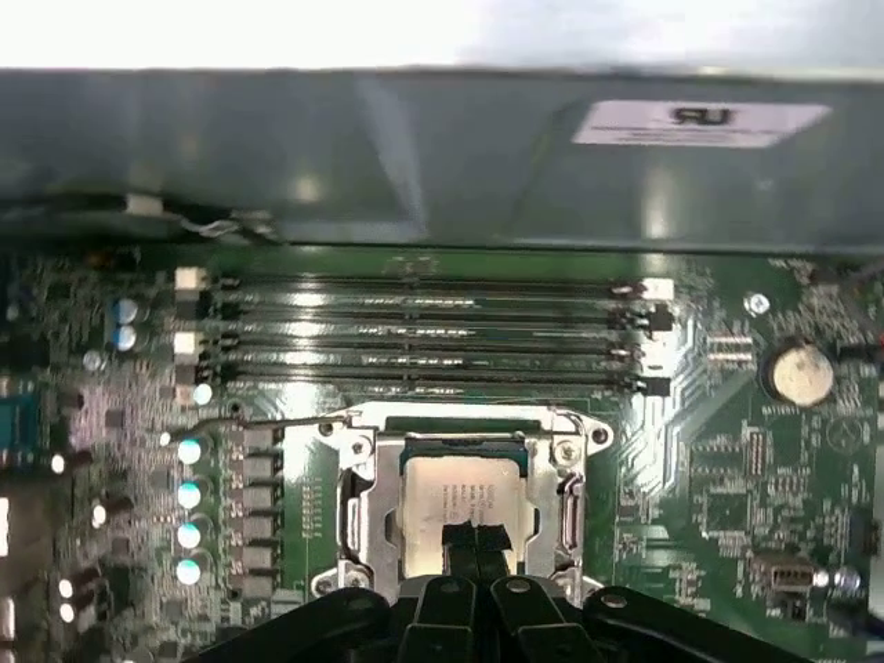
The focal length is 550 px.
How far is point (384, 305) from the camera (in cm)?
18.8
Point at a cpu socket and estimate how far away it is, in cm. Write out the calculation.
Location: (421, 466)
Opposite edges: (339, 500), (585, 504)
Size in the image = sqrt((585 - 339)^2 + (504 - 500)^2) = 246 px
True size: about 8.3 cm
Distance = focal length * true size / size in the image = 550 * 8.3 / 246 = 18.6 cm
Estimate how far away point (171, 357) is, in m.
0.191
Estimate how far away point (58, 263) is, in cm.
19.2
